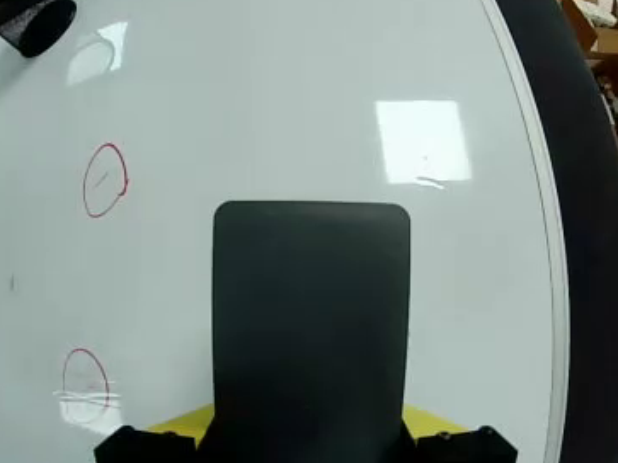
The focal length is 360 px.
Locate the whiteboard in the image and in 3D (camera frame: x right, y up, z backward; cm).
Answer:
(329, 70), at (1.6, 12.1, -24.9)

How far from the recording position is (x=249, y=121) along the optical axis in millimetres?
244

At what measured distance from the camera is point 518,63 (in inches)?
9.83

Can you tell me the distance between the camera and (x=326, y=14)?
25.9 cm

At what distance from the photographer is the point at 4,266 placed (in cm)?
23.5

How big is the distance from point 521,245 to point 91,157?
334 mm

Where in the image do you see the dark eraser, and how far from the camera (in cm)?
[312,378], 8.5 cm

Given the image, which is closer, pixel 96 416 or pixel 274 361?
pixel 274 361

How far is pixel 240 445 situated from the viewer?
8.3 centimetres

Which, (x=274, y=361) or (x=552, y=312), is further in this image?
(x=552, y=312)

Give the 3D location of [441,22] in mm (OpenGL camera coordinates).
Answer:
(113, 182, -257)

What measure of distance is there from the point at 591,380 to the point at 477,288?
144 mm

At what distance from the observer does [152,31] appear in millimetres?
264

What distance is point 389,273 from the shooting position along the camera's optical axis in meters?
0.089

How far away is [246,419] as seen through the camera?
8.4 centimetres

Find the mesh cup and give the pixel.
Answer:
(31, 17)

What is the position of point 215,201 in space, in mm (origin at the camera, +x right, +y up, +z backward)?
(-63, 21, -236)

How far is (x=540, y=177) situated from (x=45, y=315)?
0.406 meters

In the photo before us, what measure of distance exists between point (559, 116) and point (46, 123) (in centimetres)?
45.0

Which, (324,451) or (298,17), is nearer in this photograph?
(324,451)
